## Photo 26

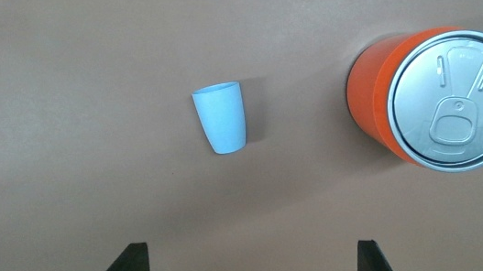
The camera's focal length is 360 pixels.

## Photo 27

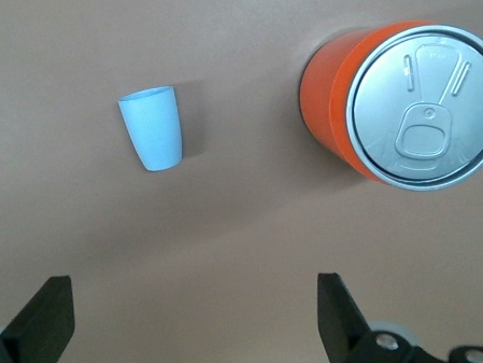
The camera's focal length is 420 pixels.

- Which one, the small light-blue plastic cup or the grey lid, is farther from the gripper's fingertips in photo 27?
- the small light-blue plastic cup
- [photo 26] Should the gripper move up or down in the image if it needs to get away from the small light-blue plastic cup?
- down
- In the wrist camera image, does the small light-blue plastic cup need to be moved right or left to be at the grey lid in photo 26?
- right
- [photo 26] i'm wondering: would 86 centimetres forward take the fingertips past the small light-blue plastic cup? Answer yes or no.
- yes
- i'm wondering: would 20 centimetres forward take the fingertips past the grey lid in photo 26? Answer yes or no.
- no
